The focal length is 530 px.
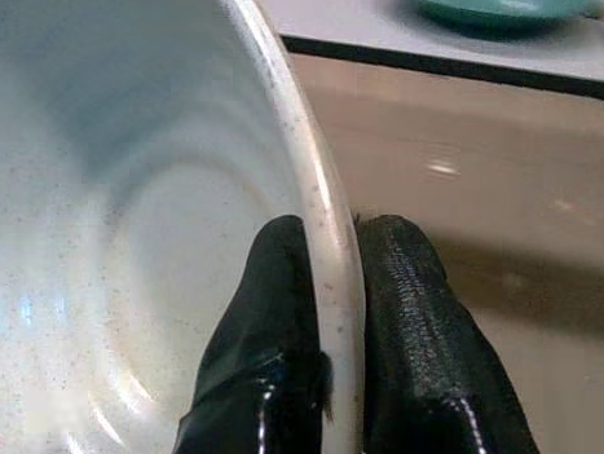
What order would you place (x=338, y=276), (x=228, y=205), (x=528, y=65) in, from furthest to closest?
(x=528, y=65), (x=228, y=205), (x=338, y=276)

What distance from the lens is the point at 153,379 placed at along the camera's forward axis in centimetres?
13.8

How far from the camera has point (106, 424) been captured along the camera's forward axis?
139 mm

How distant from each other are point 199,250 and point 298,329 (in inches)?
2.64

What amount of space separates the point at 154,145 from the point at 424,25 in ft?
1.518

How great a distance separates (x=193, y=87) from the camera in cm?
11.2

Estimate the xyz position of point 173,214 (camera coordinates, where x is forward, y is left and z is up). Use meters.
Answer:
(0.129, 0.032, 0.003)

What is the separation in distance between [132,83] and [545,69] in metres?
0.421

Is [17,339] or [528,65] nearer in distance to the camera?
[17,339]

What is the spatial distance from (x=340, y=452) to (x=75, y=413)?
105 millimetres

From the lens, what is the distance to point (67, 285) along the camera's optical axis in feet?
0.483

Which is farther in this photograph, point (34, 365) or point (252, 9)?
point (34, 365)

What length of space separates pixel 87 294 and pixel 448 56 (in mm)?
404

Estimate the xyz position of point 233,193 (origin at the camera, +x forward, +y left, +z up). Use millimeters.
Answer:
(115, 15, 7)

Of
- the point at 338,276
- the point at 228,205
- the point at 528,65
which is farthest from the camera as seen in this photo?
the point at 528,65

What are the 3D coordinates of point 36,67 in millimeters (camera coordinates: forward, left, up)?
(131, 68, 41)

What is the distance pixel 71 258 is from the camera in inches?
5.79

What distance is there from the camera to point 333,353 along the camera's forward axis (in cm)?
6.3

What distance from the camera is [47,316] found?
0.148 meters

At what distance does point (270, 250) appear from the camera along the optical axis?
0.241ft

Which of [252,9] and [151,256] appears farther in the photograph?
[151,256]

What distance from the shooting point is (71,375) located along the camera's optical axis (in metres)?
0.144

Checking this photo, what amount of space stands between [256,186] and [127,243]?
0.051 metres
